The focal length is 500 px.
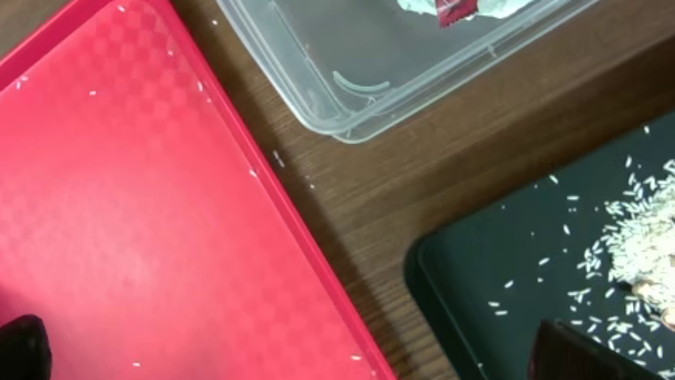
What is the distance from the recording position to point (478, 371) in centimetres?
35.5

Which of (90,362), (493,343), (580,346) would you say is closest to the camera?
(580,346)

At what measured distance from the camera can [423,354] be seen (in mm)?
360

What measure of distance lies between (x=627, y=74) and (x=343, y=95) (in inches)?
7.00

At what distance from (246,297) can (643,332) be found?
0.260m

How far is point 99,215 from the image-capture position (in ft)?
1.257

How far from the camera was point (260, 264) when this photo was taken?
0.367 metres

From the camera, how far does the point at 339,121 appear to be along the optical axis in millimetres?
349

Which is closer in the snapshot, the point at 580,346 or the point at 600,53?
the point at 580,346

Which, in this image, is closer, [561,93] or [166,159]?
[561,93]

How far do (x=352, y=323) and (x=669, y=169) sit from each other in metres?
0.222

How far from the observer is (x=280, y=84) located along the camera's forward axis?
324 mm

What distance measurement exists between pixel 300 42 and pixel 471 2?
0.119 m

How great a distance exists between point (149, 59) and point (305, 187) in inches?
6.10

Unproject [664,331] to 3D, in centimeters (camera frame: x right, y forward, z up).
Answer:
(20.1, 33.5, -8.7)

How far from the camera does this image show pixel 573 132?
1.092ft

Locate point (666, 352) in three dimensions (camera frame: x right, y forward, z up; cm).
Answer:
(20.2, 33.6, -10.0)

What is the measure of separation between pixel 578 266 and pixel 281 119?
21.8 centimetres

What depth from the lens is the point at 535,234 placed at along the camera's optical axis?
1.117 feet

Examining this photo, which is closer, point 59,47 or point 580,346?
point 580,346

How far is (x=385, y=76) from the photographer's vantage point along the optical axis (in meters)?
0.343

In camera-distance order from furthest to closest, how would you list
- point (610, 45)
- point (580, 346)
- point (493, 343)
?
point (493, 343), point (610, 45), point (580, 346)

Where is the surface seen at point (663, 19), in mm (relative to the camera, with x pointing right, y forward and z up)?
(199, 319, 105)
